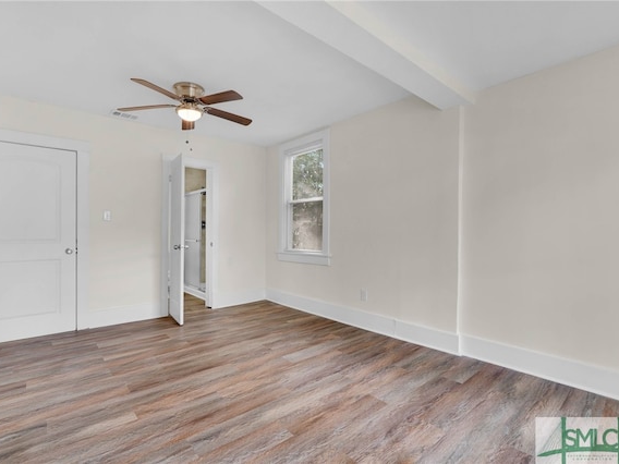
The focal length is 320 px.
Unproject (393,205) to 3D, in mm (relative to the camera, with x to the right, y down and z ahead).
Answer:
(906, -288, 3503)

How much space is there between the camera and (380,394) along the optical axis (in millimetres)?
2281

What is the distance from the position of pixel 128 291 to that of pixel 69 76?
95.5 inches

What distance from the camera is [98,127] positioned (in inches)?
145

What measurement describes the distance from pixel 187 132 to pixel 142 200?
3.74 ft

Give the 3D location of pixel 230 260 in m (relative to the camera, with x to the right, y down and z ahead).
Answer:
(-1.22, 0.44, 4.87)

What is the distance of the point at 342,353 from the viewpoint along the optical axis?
119 inches

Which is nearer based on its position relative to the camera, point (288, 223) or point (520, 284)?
point (520, 284)

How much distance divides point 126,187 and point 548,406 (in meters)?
4.54

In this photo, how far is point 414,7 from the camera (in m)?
1.91

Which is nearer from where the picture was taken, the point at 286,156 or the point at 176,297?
the point at 176,297

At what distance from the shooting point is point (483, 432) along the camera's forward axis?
188cm

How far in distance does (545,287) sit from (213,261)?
3.89 m

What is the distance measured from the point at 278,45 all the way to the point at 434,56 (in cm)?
116

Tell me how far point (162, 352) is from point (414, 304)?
2.51m

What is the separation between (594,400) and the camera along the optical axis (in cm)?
224

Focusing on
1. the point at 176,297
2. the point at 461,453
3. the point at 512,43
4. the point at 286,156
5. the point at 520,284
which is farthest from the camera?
the point at 286,156

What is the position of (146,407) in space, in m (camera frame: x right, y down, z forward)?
(-1.06, 1.15, 2.05)

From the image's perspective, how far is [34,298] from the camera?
332 cm

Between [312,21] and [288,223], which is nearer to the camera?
[312,21]

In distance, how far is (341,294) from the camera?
13.4 ft

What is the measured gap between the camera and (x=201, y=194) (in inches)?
225

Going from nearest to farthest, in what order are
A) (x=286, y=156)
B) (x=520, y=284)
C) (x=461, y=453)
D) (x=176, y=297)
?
(x=461, y=453)
(x=520, y=284)
(x=176, y=297)
(x=286, y=156)
